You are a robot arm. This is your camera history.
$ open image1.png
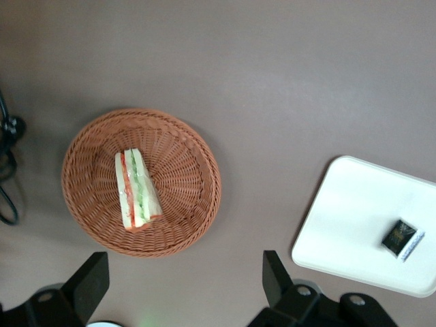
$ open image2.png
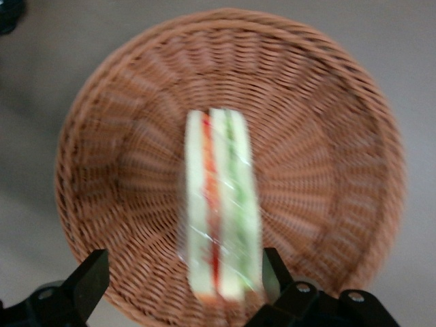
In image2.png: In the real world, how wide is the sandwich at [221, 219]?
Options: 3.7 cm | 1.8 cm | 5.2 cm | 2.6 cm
5.2 cm
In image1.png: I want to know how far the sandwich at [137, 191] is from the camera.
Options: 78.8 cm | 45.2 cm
45.2 cm
